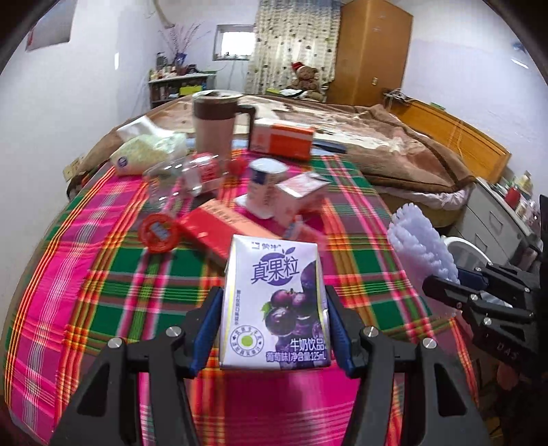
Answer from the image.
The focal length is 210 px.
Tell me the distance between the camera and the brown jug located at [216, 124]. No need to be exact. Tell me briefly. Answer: Approximately 317 mm.
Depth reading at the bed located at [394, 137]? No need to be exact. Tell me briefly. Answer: 984 mm.
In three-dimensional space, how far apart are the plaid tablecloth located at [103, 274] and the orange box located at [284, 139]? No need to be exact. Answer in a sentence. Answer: It comes to 385 mm.
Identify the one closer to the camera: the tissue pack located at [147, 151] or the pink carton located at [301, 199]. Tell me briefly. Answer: The pink carton, by the look of it.
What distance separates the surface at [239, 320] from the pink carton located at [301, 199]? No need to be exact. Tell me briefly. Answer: Close to 173 mm.
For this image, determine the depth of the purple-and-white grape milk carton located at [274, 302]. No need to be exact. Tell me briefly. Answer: About 93 mm from the camera.
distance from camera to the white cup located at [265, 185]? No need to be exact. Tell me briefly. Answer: 252 mm.
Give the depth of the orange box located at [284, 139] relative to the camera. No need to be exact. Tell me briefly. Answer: Estimated at 392 mm.
